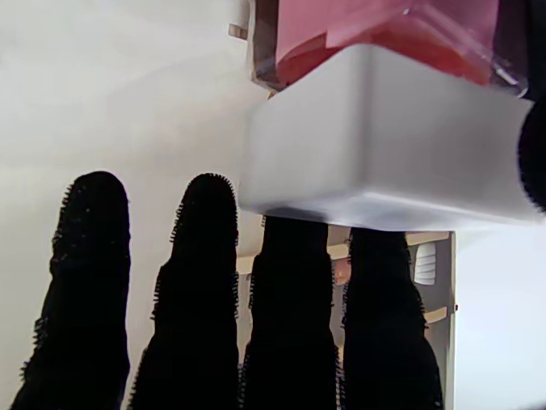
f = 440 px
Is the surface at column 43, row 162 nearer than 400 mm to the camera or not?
No
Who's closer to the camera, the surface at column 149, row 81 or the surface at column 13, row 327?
The surface at column 13, row 327.
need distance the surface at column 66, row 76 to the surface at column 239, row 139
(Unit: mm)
Straight line: 271 mm.
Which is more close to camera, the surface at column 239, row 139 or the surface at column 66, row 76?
The surface at column 66, row 76 is in front.
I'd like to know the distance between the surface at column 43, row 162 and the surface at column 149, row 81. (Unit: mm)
~180 mm
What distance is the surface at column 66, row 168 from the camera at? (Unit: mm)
The surface at column 66, row 168 sits about 569 mm away.
